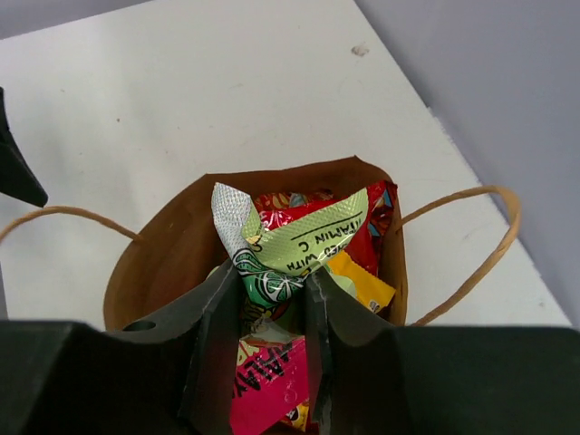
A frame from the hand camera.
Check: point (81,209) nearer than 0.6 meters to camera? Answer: yes
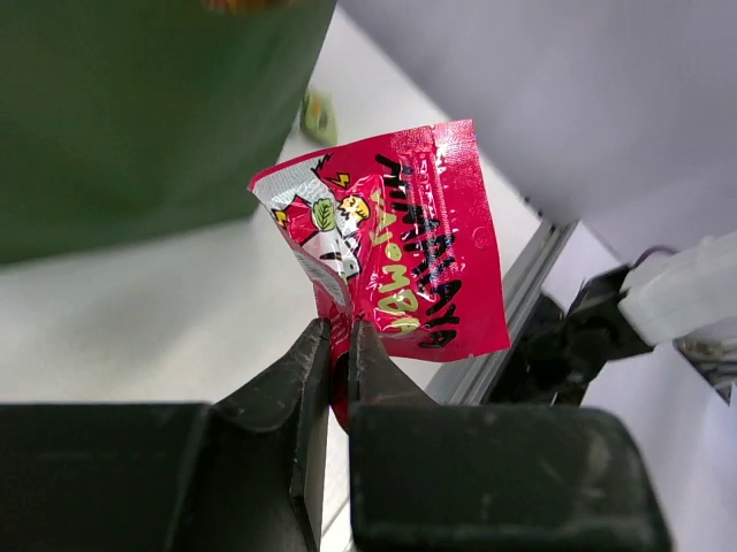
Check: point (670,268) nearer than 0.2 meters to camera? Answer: no
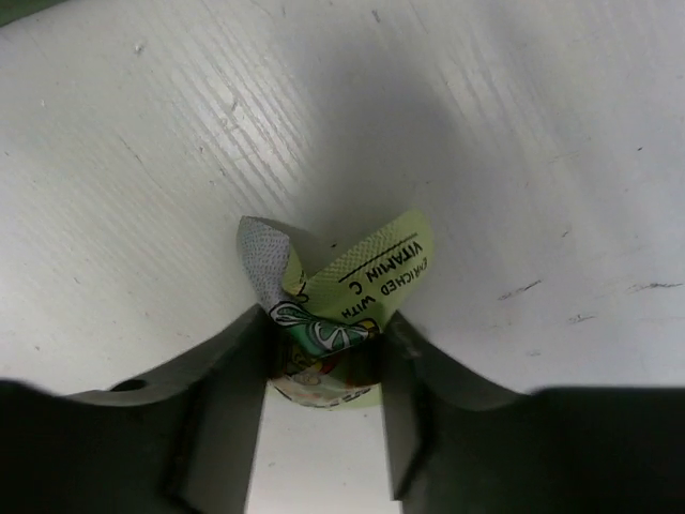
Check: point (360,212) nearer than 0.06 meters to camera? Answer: no
